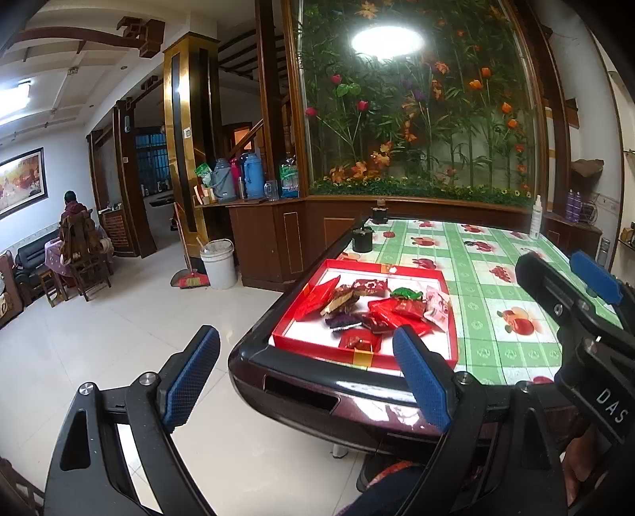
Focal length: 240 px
[INFO] pixel x=268, y=53 z-depth: 1.4 metres
[INFO] pixel x=394, y=324 distance from lens: 0.3 metres
[INFO] depth at pixel x=279, y=434: 0.8 metres
[INFO] distance from camera to pixel x=112, y=214: 3.2 metres
